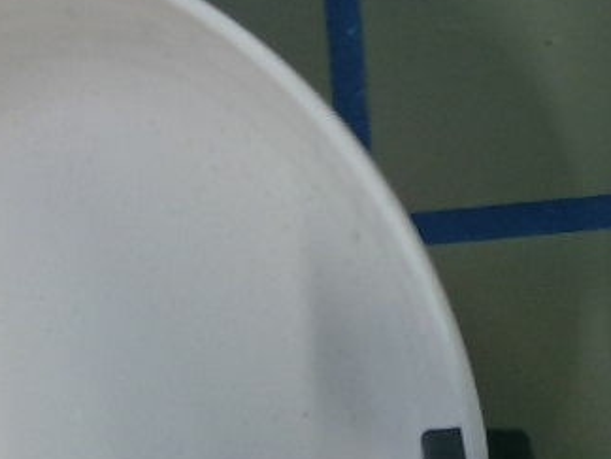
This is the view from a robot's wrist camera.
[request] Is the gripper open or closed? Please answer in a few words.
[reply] Nearly closed, straddling a rim.
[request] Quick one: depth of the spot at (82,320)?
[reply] 23.0 centimetres
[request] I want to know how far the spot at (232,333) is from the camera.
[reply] 21.4 centimetres
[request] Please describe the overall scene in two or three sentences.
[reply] A large, white, round object with a smooth curved rim fills most of the left side of the view. Behind it is a dull green surface marked with two blue strips resembling tape. Two dark tips, apparently belonging to the gripper, are visible at the bottom right on either side of the rim.
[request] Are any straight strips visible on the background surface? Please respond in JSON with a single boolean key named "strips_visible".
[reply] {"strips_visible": true}
